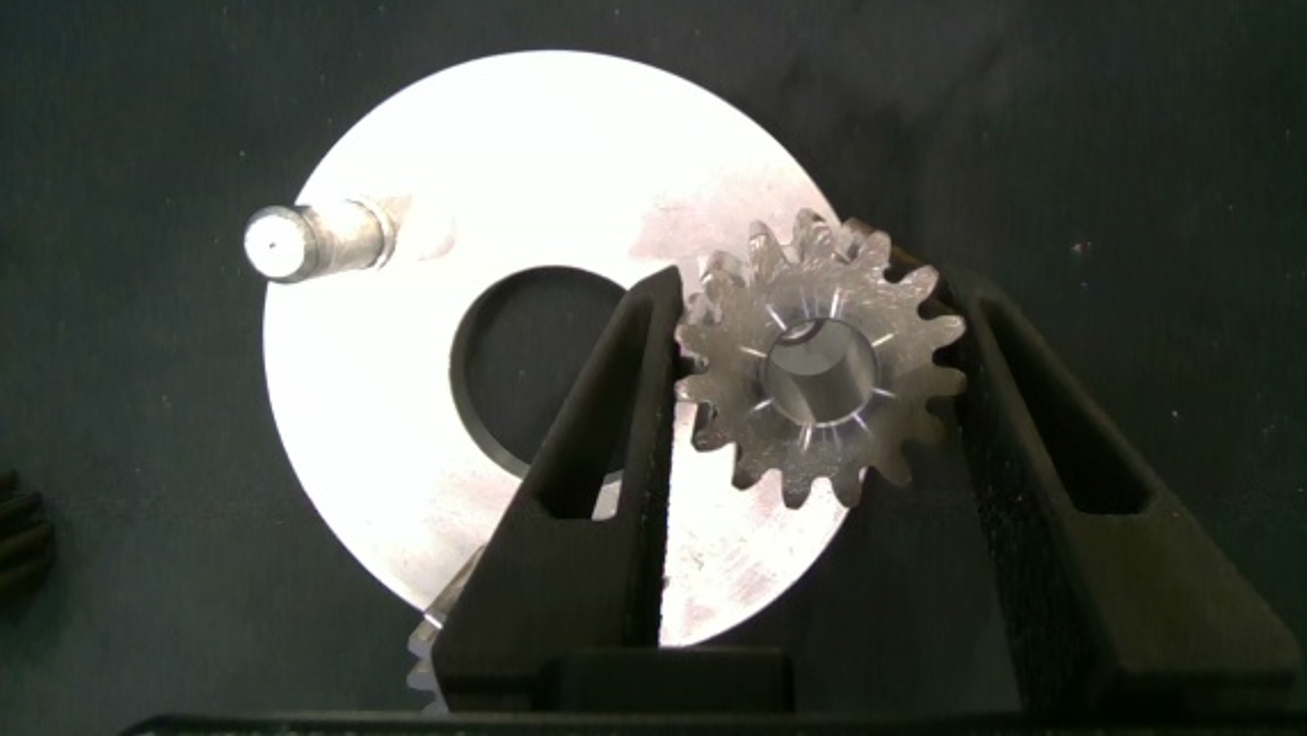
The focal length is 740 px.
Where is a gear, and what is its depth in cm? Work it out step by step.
Pixel: (807, 339)
Edges: (688, 309), (925, 406)
Span in the image = √((925 − 688)² + (406 − 309)²) = 256 px
Real span ≈ 3.5 cm
Depth = focal length × real span ÷ span in the image = 740 × 3.5 ÷ 256 = 10.1 cm
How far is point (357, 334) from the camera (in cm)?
16.4
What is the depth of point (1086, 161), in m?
0.152
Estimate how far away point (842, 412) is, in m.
0.102
